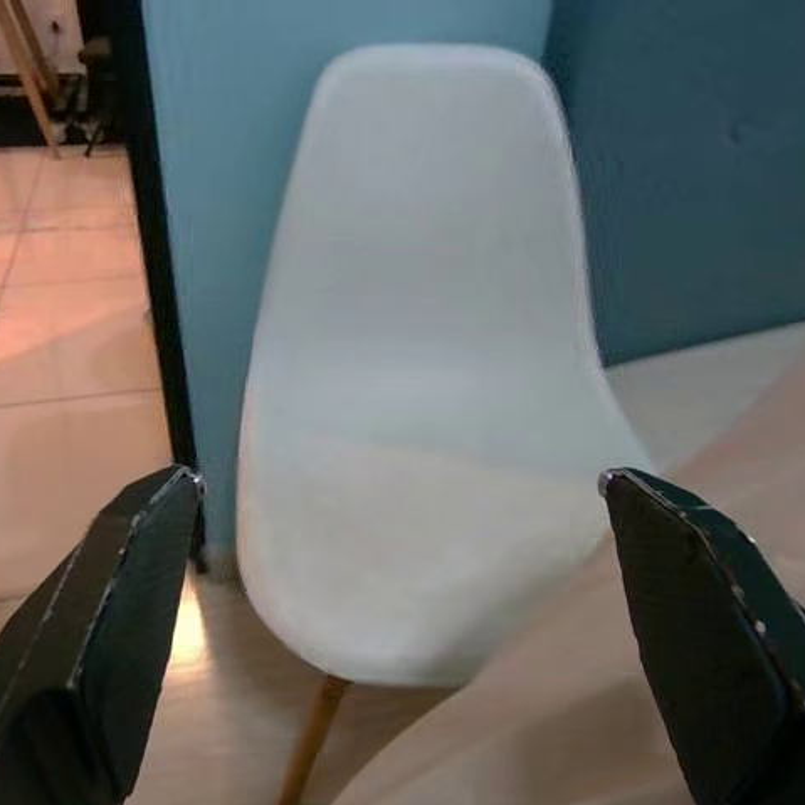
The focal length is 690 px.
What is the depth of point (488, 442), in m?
0.738
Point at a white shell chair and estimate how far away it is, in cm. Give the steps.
Location: (422, 420)
Opposite edges: (250, 362), (601, 371)
Apparent span = √((601 - 250)² + (371 - 362)²) = 351 px
Real span ≈ 38.4 cm
Depth = focal length · real span / apparent span = 690 · 38.4 / 351 = 75.5 cm
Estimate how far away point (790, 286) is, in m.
0.882
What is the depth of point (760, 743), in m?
0.070
